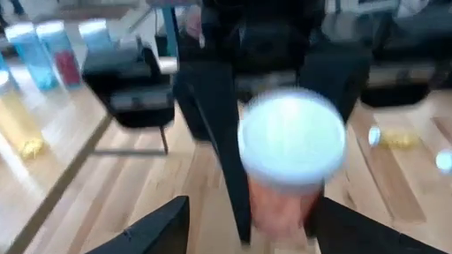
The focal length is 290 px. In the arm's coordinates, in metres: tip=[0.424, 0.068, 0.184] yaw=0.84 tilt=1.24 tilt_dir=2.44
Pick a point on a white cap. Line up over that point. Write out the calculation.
White cap: pixel (291, 130)
Going straight down, the gripper lands at: (257, 210)
Gap right in the picture ≈ 0.009 m
Gap up in the picture ≈ -0.010 m, after correcting for the viewing angle (in raw pixels, the point is above the landing spot)
Picture right, in the arm's axes = (cos(yaw), sin(yaw)) = (cos(0.84), sin(0.84)) = (0.667, 0.745)
Picture up, in the arm's axes = (-sin(yaw), cos(yaw)) = (-0.745, 0.667)
Move = gap right × picture right + gap up × picture up = 0.009 × (0.667, 0.745) + (-0.010) × (-0.745, 0.667) = (0.013, 0.000) m
Target = tip + move = (0.424, 0.068) + (0.013, 0.000) = (0.437, 0.068) m
Length of the move = √(0.013² + 0.000²) = 0.013 m
Lined up to begin with (within 0.02 m)? 0.013 < 0.02, so yes
